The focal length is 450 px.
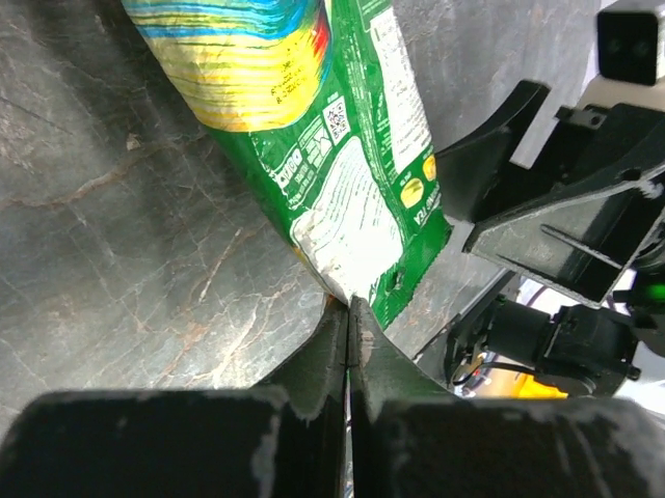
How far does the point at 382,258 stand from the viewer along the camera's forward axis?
170 millimetres

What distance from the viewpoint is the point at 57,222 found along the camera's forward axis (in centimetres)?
13.0

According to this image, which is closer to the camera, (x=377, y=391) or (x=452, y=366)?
(x=377, y=391)

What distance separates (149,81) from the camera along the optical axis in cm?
13.8

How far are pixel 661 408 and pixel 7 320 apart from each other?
484mm

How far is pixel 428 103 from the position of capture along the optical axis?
0.275 m

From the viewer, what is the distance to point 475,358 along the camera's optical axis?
0.477 meters

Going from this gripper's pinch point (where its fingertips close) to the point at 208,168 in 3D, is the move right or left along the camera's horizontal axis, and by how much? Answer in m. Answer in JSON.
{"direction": "left", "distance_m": 0.050}

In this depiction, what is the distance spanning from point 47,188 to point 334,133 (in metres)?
0.082

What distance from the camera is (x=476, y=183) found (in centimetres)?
27.0

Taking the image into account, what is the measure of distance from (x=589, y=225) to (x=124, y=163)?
0.646 ft

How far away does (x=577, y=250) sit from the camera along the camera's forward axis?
209 millimetres

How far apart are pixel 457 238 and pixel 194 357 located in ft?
0.845

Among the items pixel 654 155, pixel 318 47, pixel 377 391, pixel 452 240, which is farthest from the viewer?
pixel 452 240

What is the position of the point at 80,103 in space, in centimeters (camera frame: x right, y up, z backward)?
(-6.9, 4.0, -12.6)

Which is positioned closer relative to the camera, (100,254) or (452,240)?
(100,254)

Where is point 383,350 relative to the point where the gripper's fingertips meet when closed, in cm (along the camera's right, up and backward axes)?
(0.6, -0.3, 5.2)

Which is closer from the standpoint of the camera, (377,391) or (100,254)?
(377,391)

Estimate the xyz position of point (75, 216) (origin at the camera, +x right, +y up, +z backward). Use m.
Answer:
(-0.074, 0.009, -0.133)

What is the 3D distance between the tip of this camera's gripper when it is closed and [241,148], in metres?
0.062

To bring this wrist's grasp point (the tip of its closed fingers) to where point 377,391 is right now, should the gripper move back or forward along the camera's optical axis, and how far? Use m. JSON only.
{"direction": "back", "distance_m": 0.076}

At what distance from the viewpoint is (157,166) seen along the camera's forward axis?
0.488ft

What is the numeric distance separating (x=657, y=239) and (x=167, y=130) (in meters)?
0.274

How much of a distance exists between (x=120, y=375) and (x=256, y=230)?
0.074m

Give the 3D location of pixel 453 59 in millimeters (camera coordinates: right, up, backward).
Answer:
(78, 121, -283)

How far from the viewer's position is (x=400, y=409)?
0.034m

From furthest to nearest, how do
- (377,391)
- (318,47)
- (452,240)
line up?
(452,240)
(318,47)
(377,391)
